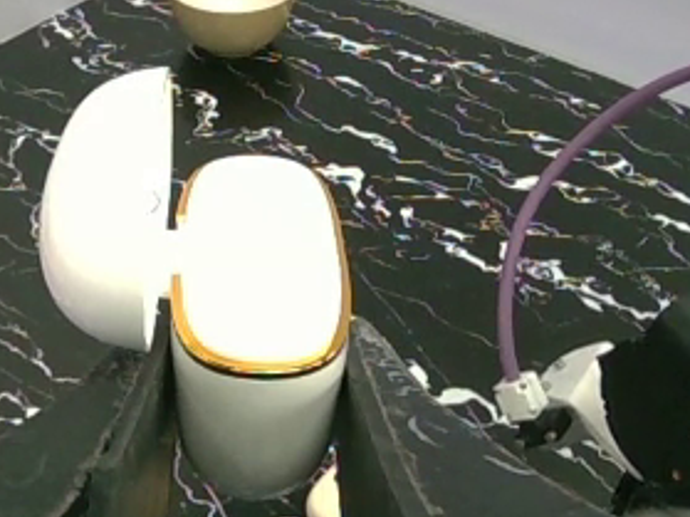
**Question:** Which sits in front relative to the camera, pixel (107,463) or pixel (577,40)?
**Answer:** Going with pixel (107,463).

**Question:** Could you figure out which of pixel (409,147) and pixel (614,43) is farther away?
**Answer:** Probably pixel (614,43).

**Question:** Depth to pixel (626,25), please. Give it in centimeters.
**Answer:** It's about 90.3 cm away.

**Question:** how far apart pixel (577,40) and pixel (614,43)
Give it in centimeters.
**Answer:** Straight line: 3.5 cm.

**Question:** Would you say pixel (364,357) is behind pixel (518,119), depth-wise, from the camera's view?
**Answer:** No.

